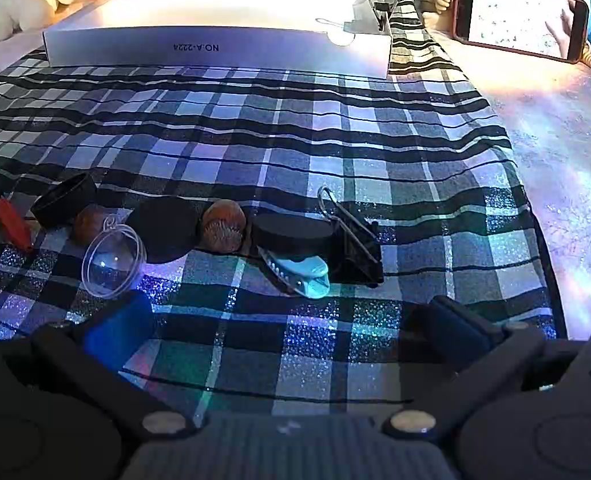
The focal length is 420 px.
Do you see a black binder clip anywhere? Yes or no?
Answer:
yes
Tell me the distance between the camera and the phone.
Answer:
about 37.1cm
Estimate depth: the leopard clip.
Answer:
I'd need a view that shows the leopard clip, and this one doesn't.
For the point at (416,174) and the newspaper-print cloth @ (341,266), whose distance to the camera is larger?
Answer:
I'd need a view that shows the newspaper-print cloth, and this one doesn't.
